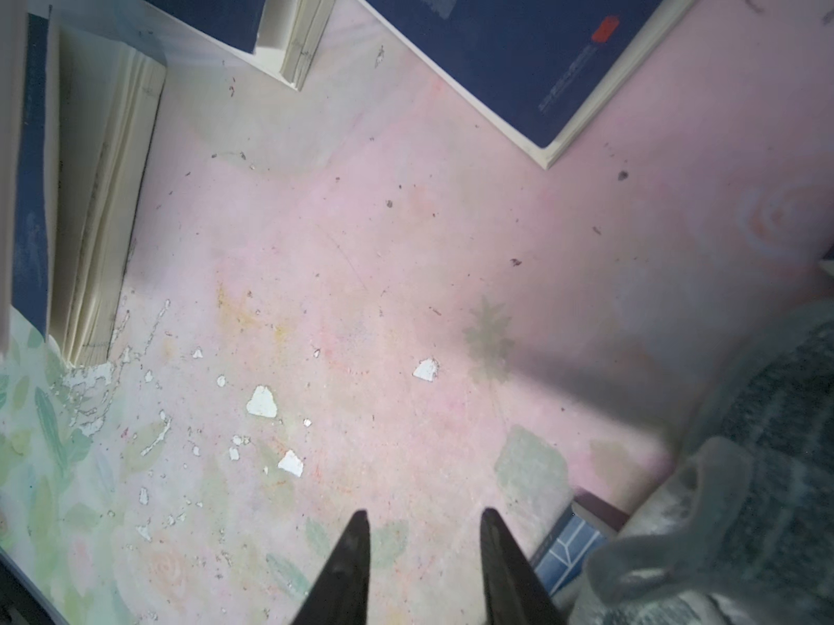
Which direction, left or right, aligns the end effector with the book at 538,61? Right.
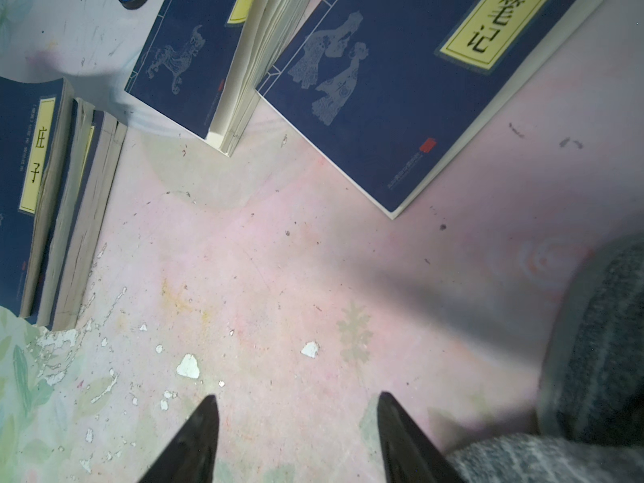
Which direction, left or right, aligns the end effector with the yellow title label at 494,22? Right.
